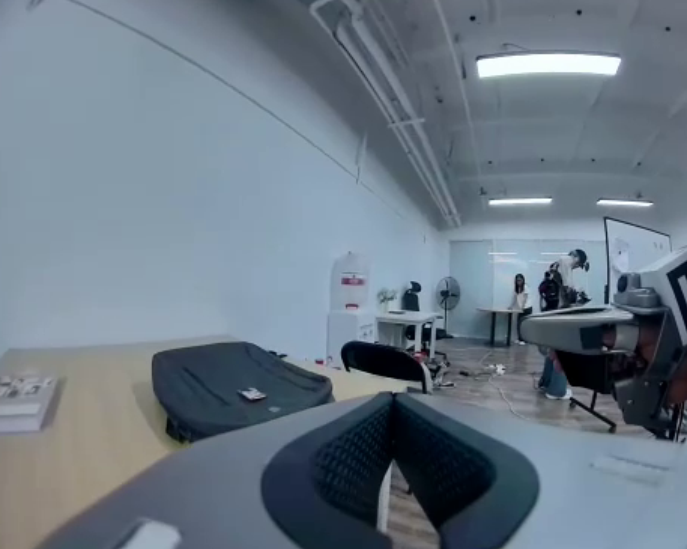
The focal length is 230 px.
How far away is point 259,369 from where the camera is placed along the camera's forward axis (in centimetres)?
55.9

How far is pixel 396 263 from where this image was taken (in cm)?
275.8

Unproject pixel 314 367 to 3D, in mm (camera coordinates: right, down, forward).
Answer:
(-100, 304, 719)

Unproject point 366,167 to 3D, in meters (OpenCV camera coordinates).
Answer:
(0.200, -1.075, 2.174)

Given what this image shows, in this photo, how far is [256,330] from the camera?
4.149ft

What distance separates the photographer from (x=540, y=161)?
2.794 meters

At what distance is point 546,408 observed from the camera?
1.277 m

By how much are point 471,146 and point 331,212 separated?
9.394 feet

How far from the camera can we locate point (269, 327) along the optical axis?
1.341m

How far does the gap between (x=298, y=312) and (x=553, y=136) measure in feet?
13.155

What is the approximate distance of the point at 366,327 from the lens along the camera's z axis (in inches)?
67.71

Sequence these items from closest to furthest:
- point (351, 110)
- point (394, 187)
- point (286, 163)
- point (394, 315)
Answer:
point (286, 163)
point (351, 110)
point (394, 315)
point (394, 187)

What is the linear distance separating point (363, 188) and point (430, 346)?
199.2 centimetres

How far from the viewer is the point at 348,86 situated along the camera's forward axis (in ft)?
6.096

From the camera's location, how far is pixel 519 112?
6.634 ft

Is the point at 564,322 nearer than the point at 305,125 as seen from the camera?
Yes

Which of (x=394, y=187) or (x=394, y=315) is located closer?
(x=394, y=315)

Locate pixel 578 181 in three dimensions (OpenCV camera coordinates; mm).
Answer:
(4216, -1852, 2695)

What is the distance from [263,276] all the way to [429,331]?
2249 millimetres

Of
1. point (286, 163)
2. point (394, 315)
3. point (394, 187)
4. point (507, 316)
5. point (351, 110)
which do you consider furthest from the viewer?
point (507, 316)

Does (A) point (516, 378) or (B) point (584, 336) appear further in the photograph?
(A) point (516, 378)

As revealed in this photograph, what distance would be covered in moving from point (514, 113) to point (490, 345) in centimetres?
365.2

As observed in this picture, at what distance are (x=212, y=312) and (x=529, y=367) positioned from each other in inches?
132.38
